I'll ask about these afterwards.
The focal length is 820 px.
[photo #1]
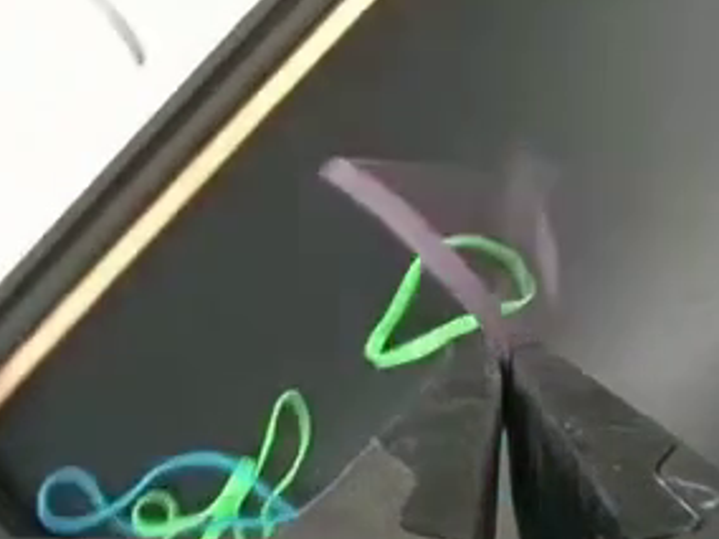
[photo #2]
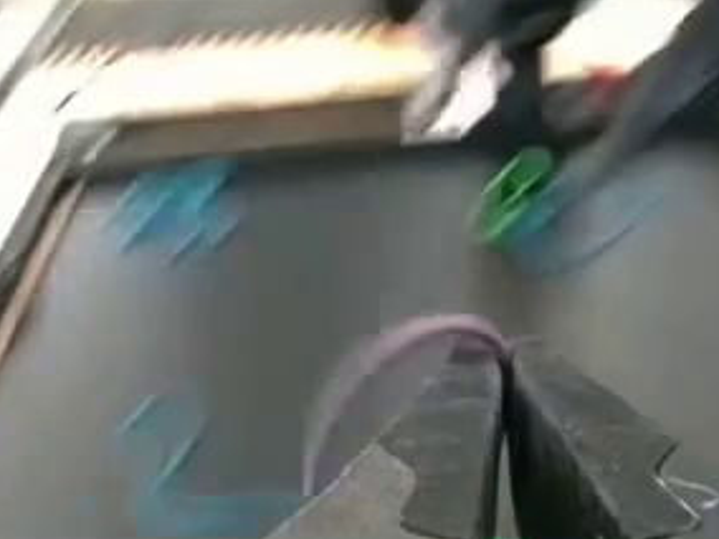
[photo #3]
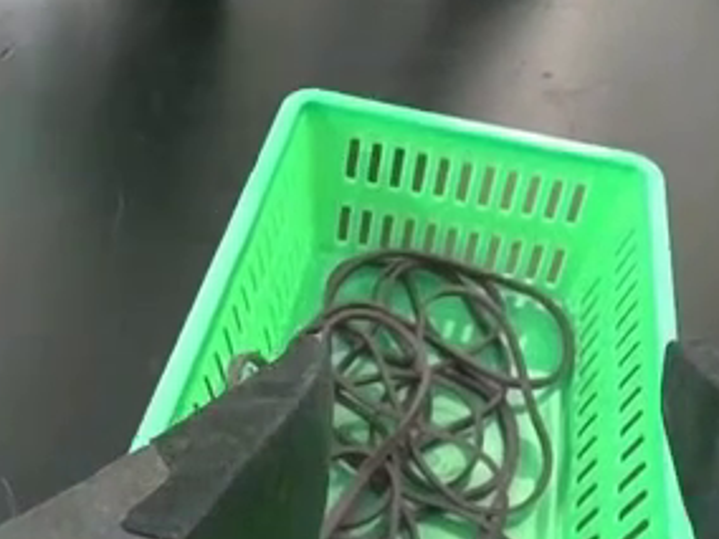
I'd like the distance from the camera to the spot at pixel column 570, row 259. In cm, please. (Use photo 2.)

52.5

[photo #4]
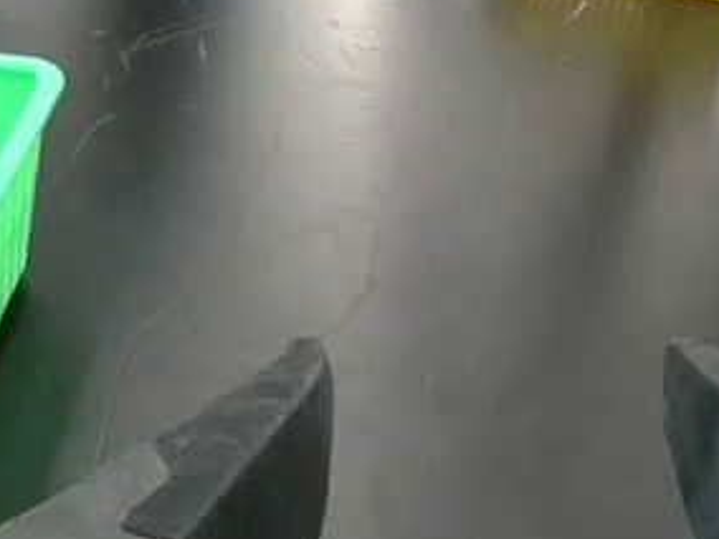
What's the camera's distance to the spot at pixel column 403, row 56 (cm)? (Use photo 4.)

34.8

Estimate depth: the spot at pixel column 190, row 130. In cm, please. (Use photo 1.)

32.0

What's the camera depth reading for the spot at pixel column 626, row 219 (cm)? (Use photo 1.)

31.4

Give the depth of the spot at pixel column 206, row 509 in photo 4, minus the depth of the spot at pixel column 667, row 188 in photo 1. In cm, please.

-24.7

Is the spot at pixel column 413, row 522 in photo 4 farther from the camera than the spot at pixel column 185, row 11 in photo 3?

Nope

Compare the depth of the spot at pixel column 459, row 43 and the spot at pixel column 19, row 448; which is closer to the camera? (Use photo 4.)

spot at pixel column 19, row 448

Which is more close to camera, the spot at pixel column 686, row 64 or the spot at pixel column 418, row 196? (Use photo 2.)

spot at pixel column 686, row 64

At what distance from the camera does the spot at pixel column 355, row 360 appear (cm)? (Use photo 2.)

49.7

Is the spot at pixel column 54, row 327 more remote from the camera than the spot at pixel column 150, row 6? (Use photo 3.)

Nope

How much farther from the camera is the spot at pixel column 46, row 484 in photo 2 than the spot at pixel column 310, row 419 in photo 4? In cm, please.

37.9

